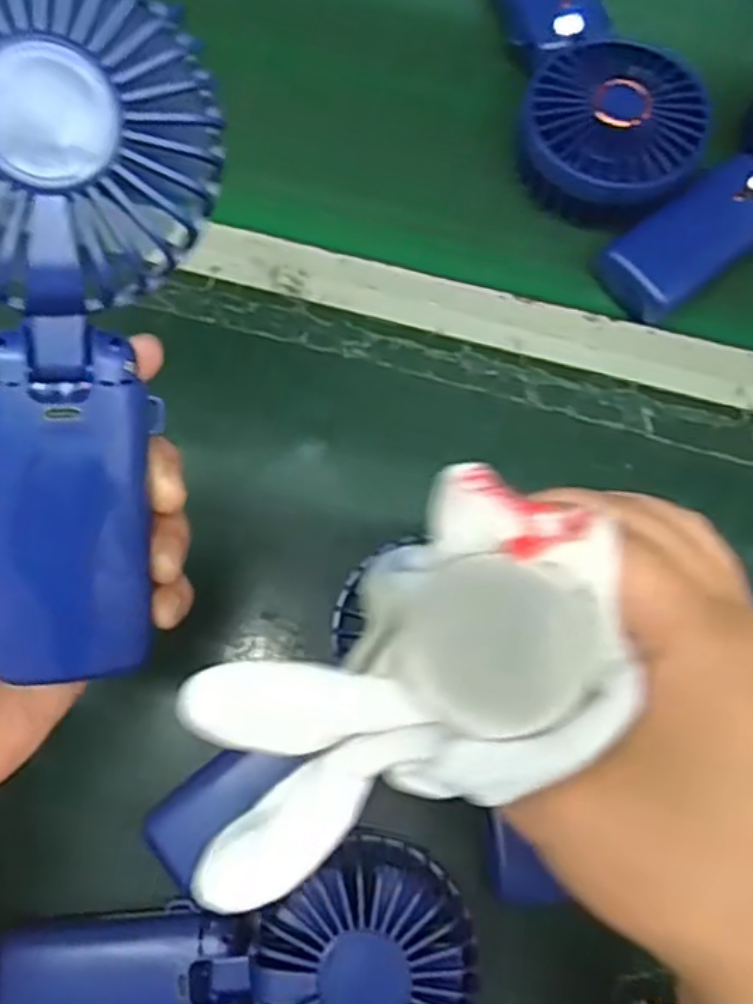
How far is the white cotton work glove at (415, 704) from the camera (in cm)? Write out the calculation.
Endpoints: (182, 722), (618, 537)
Real size ≈ 11.4 cm
Size in the image = √((618 - 182)² + (722 - 537)²) = 474 px
Focal length ≈ 840 px
Distance from the camera = focal length · real size / size in the image = 840 · 11.4 / 474 = 20.2 cm
